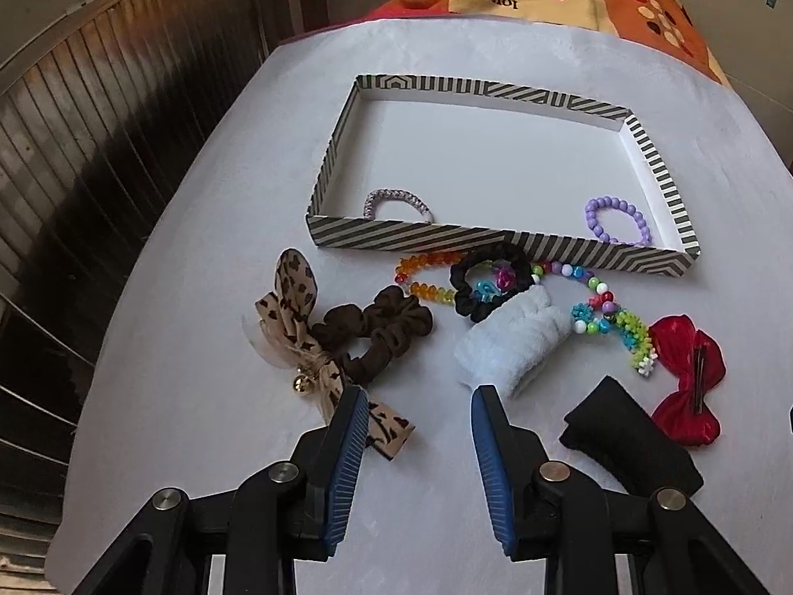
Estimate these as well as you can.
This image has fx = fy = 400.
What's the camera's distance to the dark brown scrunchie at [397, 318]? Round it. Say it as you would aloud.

Twenty-six centimetres

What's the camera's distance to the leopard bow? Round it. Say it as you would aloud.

Twenty-four centimetres

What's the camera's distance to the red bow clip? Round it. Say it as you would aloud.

Twenty-five centimetres

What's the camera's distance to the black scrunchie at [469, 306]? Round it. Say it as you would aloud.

Twenty-six centimetres

